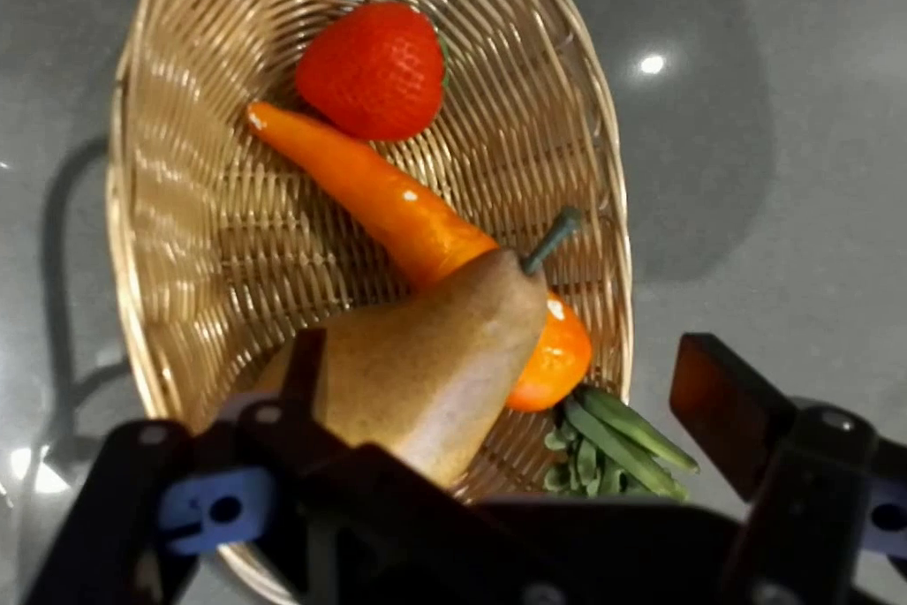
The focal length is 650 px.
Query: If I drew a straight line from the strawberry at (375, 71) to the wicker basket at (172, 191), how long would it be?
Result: 7.1 centimeters.
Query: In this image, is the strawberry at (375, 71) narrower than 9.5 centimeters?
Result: Yes.
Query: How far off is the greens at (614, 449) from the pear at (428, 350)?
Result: 8.1 centimeters.
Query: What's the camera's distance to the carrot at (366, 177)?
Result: 21.0 centimeters.
